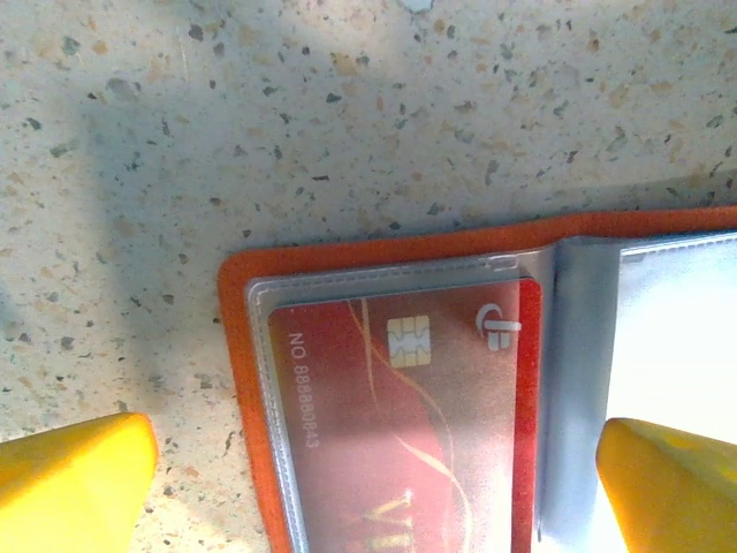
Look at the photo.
Let me know the depth of the orange-red folding card holder at column 236, row 346. Answer in a sentence.
Along the camera's viewing axis, the orange-red folding card holder at column 236, row 346 is 96 mm out.
Depth to the point at column 336, row 90, please. Answer in a sentence.
The distance from the camera to the point at column 336, row 90 comes out to 84 mm.
Camera-to-point at column 658, row 80 range? Answer in a sentence.
The depth of the point at column 658, row 80 is 89 mm.
Tell me if the point at column 195, row 319 is beyond 64 mm from the camera.
yep
the depth at the point at column 363, row 196? Answer in a sentence.
From the viewpoint of this photo, the point at column 363, row 196 is 91 mm away.
